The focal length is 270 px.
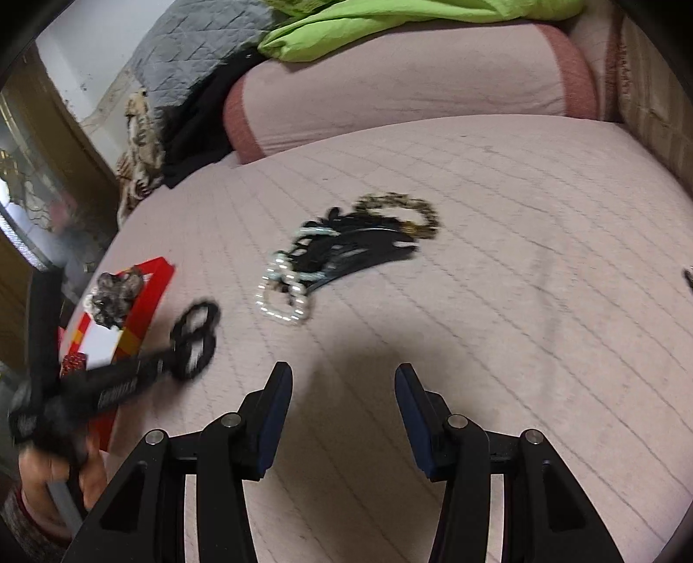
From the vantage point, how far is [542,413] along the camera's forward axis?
0.10 m

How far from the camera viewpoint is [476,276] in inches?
6.66

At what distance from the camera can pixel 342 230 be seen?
19.3 centimetres

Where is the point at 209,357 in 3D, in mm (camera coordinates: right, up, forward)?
(-117, -63, 202)

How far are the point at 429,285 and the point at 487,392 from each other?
83 mm

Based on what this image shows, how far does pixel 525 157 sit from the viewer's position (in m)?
0.23

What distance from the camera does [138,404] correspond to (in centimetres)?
19.1

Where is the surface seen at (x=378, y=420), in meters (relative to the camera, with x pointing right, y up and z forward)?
(0.018, -0.077, 0.133)

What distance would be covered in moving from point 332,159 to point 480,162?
20.1 centimetres

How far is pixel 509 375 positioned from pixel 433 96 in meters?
0.45

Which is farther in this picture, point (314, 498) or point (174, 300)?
point (174, 300)

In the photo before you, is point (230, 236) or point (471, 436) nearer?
point (471, 436)

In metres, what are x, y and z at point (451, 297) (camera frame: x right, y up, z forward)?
(0.069, -0.010, 0.167)

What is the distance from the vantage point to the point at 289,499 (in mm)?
113

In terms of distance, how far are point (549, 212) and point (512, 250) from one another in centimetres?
6.3

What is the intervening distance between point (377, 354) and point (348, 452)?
0.06 m

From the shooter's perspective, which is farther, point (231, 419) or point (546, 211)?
point (546, 211)

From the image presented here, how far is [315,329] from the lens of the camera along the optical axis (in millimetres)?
187

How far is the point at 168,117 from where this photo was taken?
0.56 m

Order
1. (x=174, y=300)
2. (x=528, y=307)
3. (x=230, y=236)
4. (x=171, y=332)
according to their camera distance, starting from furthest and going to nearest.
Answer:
(x=230, y=236), (x=174, y=300), (x=171, y=332), (x=528, y=307)

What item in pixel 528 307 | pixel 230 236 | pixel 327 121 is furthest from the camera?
pixel 327 121

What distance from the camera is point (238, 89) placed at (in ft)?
1.49

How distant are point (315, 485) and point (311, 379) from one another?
0.226 feet
